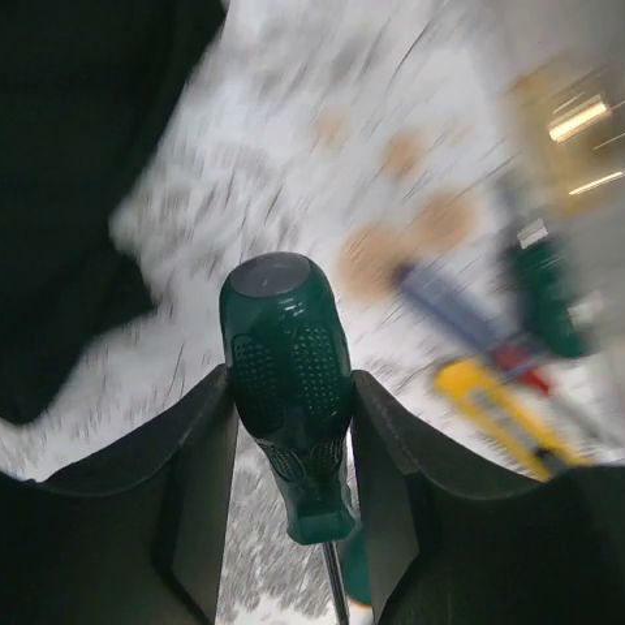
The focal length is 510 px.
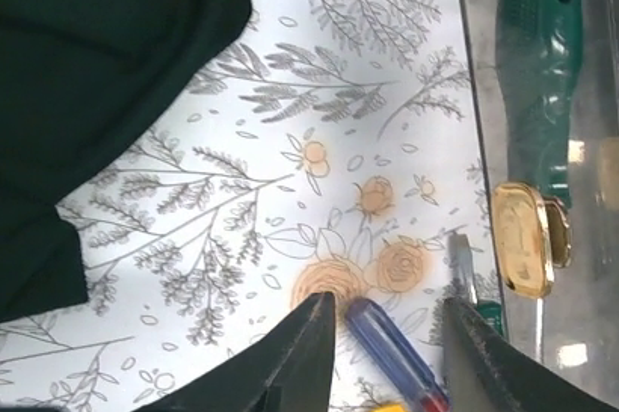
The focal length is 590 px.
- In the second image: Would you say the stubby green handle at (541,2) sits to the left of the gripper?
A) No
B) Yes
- A
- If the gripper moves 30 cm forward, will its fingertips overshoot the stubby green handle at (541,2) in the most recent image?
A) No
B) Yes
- B
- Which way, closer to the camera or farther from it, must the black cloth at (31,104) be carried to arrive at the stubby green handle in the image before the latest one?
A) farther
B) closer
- B
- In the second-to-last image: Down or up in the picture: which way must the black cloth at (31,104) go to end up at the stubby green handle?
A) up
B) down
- B
